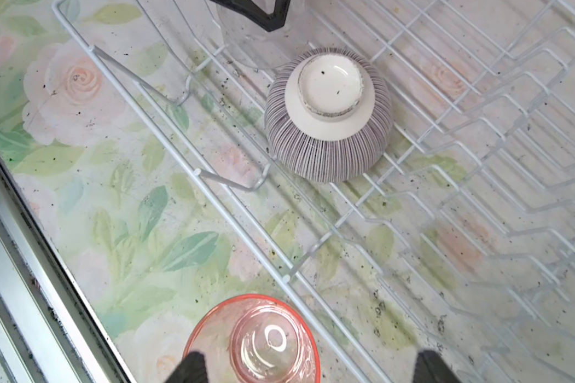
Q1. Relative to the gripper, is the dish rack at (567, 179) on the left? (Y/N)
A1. N.

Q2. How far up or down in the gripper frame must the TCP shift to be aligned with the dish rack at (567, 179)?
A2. Down 7.9 centimeters.

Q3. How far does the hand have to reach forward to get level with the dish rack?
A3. About 23.2 centimeters.

